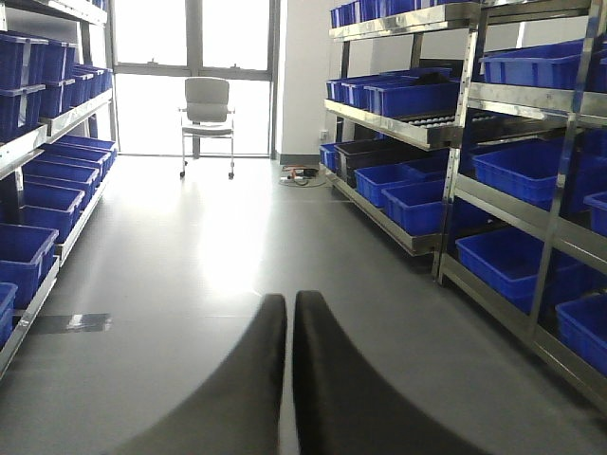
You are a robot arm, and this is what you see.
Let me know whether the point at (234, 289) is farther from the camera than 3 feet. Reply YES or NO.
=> YES
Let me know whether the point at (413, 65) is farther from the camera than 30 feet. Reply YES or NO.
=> NO
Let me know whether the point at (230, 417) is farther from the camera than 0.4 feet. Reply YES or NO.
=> NO
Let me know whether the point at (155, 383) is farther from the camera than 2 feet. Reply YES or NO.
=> YES
